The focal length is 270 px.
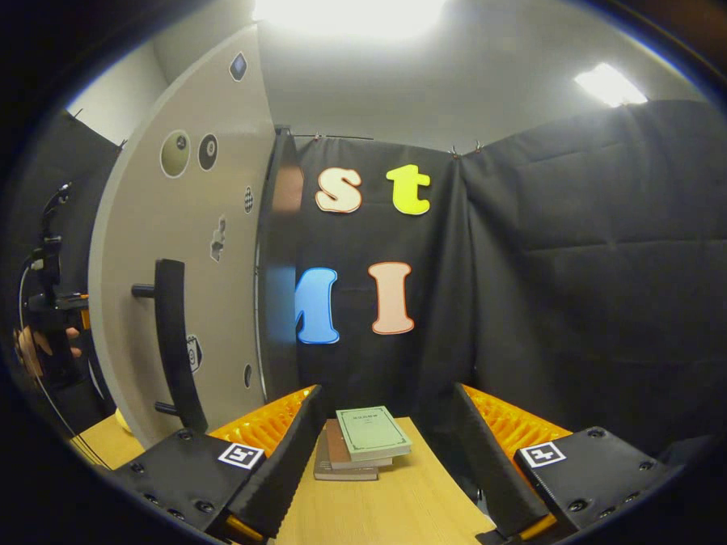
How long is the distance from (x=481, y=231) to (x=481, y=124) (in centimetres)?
90.1

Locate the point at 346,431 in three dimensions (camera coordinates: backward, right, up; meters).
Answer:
(-0.567, -0.056, -0.476)

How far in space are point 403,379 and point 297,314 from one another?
46.5cm

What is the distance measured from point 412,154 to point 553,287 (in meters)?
0.865

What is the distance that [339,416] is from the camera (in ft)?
2.125

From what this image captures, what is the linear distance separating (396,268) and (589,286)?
659 mm

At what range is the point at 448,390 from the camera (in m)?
0.819

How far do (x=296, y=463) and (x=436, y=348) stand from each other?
87.1 centimetres

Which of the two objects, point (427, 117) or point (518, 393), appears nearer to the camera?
point (518, 393)

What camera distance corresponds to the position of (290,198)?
1.915ft

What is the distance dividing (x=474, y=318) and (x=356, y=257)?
495 millimetres

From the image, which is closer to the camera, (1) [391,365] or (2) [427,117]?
(1) [391,365]

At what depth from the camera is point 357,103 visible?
110.7cm

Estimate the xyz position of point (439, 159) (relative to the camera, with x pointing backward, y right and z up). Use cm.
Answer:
(-107.2, 34.3, 60.5)

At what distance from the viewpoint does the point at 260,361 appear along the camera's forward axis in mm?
399

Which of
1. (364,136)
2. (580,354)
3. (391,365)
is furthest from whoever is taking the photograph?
(364,136)

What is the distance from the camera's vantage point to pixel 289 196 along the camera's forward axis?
564 mm

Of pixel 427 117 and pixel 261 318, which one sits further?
pixel 427 117

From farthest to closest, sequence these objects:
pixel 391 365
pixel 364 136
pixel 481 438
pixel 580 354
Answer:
pixel 364 136
pixel 391 365
pixel 580 354
pixel 481 438

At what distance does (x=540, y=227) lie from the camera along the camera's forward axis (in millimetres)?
685

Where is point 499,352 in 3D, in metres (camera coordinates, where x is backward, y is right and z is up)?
(-0.732, 0.446, -0.302)

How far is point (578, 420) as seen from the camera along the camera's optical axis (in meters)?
0.428

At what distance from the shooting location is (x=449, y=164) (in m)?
1.070
